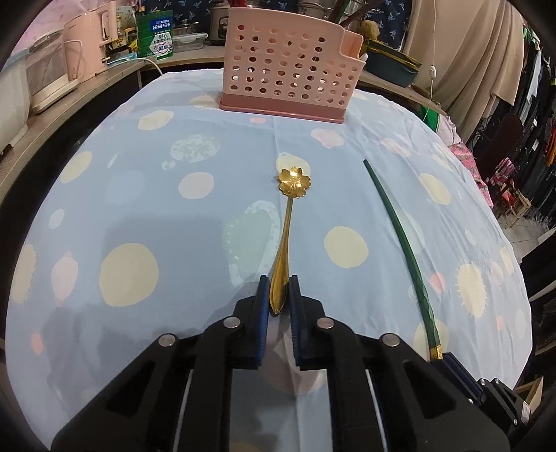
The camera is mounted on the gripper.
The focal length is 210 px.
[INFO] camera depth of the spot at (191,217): 15cm
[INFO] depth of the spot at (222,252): 14cm
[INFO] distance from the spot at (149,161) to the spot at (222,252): 12cm
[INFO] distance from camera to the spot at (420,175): 23cm
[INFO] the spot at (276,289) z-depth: 12cm
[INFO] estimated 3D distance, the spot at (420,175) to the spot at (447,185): 6cm
